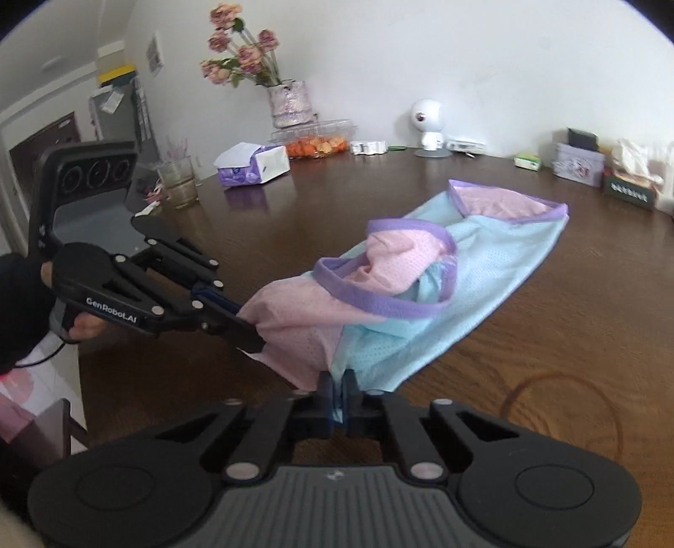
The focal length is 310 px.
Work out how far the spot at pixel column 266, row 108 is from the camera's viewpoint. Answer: 1104 mm
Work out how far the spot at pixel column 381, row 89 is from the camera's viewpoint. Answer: 690 mm
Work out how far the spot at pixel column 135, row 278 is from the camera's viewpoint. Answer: 166 mm
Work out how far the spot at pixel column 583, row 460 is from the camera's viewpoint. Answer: 47 mm
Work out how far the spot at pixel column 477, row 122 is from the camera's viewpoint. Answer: 569 mm
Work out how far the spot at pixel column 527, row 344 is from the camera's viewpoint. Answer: 172 mm
